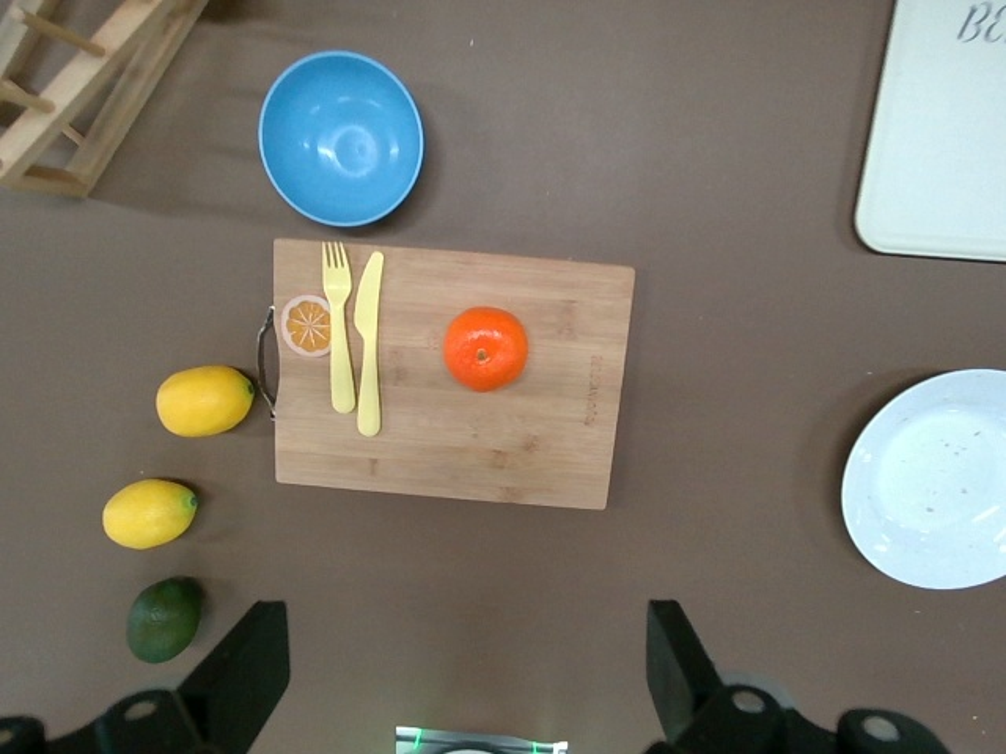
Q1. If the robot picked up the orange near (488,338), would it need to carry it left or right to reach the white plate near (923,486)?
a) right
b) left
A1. a) right

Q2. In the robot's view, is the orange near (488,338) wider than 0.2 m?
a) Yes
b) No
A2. b) No

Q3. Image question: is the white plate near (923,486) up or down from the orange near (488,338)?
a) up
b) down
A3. b) down

